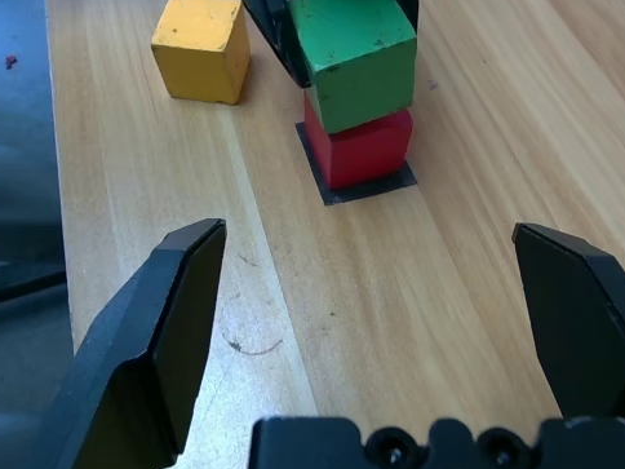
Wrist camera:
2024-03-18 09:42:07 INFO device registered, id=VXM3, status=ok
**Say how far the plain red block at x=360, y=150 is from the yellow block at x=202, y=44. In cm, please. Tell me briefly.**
Looks like 9.5 centimetres.

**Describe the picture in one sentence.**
Dark gripper jaws frame a light wooden table where a green block sits above a red one on a dark square, with a yellow block nearby.

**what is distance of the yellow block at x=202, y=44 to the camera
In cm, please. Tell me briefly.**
About 24.7 centimetres.

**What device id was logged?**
The logged device id is VXM3.

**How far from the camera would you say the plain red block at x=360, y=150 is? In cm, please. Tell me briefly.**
About 23.1 centimetres.

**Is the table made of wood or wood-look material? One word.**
Yes

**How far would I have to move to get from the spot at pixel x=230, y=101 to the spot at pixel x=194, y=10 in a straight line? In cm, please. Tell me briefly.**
Estimated: 4.8 centimetres.

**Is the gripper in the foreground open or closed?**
The gripper in the foreground is open.

